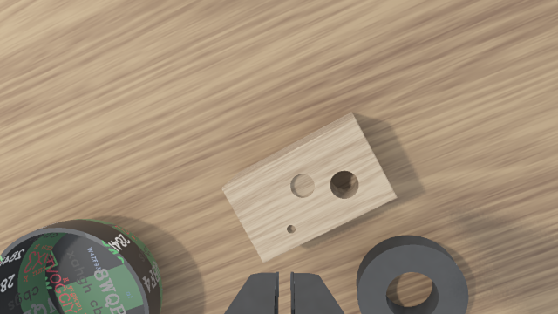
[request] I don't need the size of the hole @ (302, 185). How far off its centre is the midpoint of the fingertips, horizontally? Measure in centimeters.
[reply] 0.6
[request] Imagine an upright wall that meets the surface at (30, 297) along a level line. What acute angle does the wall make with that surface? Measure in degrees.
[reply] 18
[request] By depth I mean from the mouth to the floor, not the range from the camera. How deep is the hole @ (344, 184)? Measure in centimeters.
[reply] 2.5
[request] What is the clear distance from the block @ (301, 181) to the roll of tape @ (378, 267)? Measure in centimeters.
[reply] 3.5
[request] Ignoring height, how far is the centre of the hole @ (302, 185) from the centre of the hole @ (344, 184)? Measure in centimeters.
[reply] 2.3
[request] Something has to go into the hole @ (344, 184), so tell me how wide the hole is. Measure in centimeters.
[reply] 1.6
